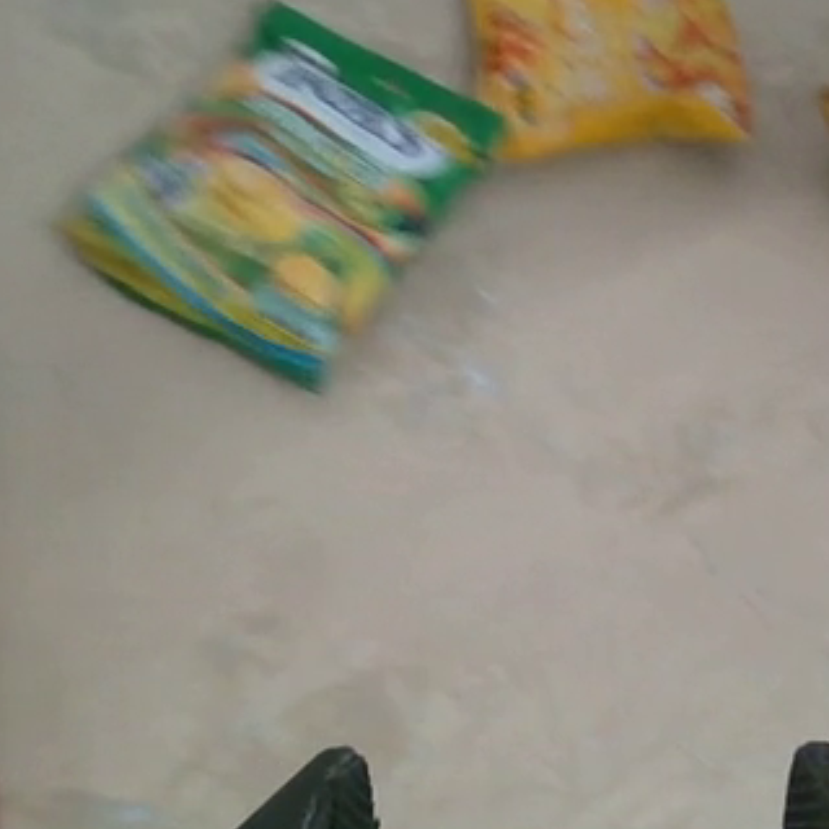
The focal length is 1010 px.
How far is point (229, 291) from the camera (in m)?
0.416
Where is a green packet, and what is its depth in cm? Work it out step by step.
Pixel: (268, 213)
Opposite edges: (184, 106), (398, 270)
Apparent size = sqrt((398 - 184)**2 + (270 - 106)**2) = 270 px
True size ~ 12.4 cm
Depth = focal length * true size / apparent size = 1010 * 12.4 / 270 = 46.4 cm
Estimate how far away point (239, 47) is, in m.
0.493
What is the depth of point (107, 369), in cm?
41.9
